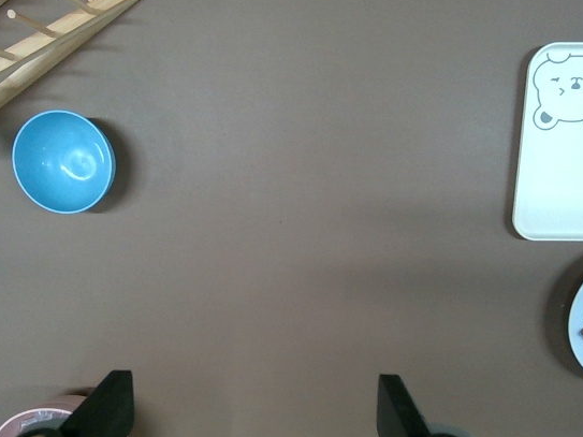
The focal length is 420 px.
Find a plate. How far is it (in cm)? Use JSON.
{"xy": [569, 184], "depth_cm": 58.1}
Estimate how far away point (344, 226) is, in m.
0.60
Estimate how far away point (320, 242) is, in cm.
60.7
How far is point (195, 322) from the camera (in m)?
0.63
